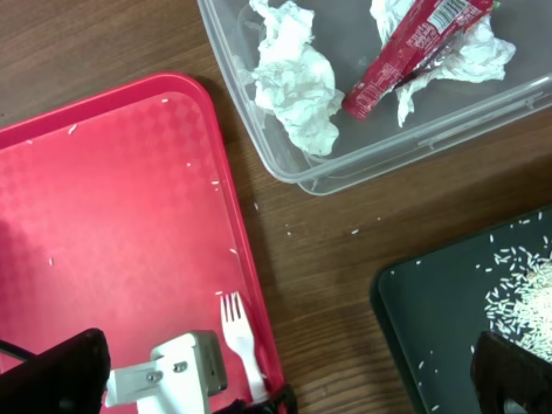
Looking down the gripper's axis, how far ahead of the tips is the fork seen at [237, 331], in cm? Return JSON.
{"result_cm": 18}

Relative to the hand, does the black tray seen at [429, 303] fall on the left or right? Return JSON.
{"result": "right"}

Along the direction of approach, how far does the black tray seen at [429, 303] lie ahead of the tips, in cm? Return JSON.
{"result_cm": 18}

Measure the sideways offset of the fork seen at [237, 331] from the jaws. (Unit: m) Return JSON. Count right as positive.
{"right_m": -0.05}

